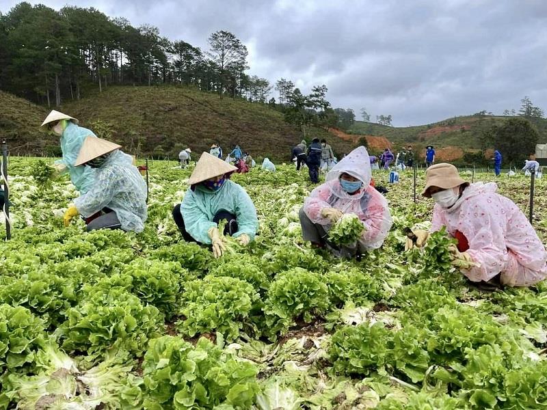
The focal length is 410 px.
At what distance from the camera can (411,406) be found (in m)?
2.25

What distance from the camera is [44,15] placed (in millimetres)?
76875

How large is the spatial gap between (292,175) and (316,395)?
18098 mm

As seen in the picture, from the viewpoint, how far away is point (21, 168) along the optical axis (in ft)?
60.5

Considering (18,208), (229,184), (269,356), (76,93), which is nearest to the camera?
(269,356)

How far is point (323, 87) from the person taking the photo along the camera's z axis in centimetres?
6931

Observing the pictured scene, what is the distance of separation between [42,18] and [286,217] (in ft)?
273

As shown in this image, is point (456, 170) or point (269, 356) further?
point (456, 170)

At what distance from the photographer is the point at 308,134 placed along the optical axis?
2832 inches

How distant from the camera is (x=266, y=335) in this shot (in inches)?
147

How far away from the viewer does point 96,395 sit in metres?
2.70

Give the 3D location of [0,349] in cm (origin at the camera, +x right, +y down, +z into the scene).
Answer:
(-182, 97, 277)

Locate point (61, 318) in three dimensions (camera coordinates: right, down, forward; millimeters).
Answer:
(-1945, 1037, 3799)

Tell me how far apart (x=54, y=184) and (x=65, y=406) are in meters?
12.9

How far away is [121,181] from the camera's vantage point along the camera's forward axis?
6234 millimetres

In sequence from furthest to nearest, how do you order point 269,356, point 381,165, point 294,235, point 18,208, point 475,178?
point 381,165 → point 475,178 → point 18,208 → point 294,235 → point 269,356

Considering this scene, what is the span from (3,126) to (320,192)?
56697 mm

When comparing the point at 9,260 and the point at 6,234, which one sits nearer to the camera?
the point at 9,260

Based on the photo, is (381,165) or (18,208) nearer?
(18,208)

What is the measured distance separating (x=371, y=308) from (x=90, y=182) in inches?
186

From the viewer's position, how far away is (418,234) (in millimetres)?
4465

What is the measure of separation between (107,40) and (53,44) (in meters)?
12.2

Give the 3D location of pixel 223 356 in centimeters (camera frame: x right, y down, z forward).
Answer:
(-34, 103, 281)
